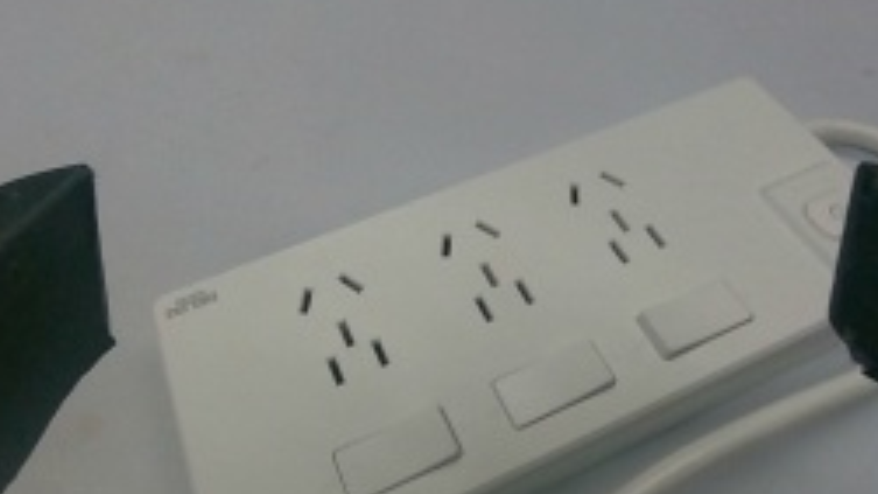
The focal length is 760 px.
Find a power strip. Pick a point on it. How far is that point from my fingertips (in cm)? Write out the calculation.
Where the fingertips would meet: at (454, 186), depth ≈ 11.2 cm
Power strip: at (442, 352), depth ≈ 20.4 cm
Ahead = object depth - fingertip depth = 20.4 - 11.2 = 9.2 cm
Right of the fingertips ≈ 0.4 cm
Down from the fingertips ≈ 5.0 cm
Total distance = √(ahead² + right² + down²) = √(9.2² + 0.4² + 5.0²) = 10.5 cm
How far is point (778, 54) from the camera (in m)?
0.305
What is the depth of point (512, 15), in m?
0.330
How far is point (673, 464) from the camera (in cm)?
18.6
